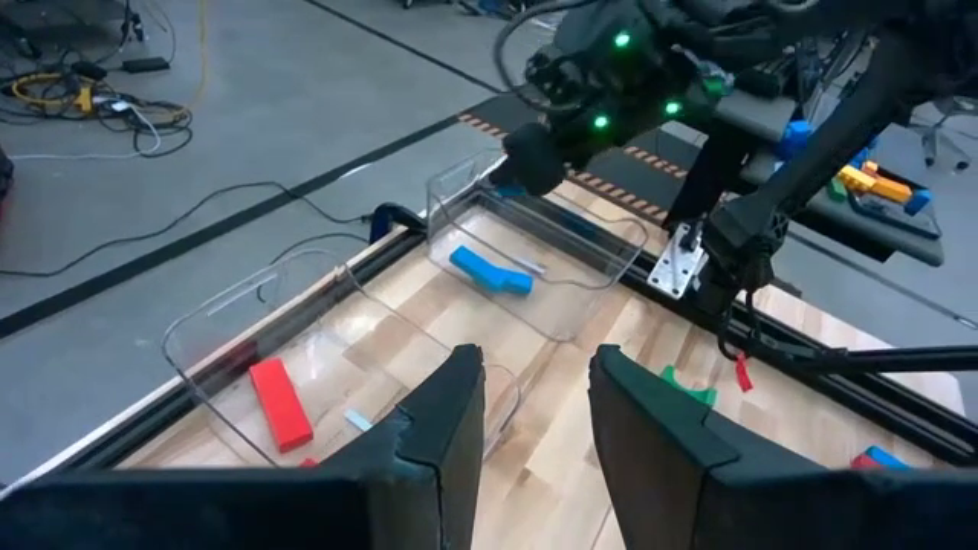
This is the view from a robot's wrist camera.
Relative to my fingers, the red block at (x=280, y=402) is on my left.
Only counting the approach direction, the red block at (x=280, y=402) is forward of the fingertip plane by 28.5 centimeters.
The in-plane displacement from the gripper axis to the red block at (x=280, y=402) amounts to 20.5 centimeters to the left and 20.2 centimeters down.
